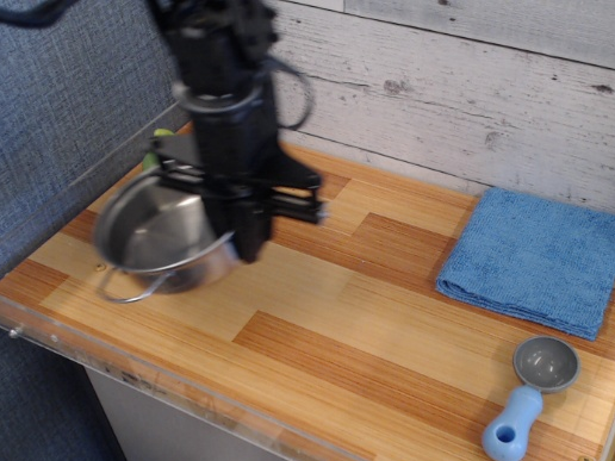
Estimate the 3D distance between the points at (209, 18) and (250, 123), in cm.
5.6
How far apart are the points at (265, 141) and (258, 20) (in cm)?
7.3
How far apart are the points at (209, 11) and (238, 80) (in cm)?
3.3
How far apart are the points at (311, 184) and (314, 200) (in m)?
0.015
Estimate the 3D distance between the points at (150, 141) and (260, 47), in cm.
9.7
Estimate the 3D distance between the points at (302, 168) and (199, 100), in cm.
6.4
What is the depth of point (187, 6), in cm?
33.8
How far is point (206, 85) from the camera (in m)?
0.341
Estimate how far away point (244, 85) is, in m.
0.350
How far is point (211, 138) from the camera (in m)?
0.365
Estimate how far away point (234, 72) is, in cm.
33.6
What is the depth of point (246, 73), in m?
0.349
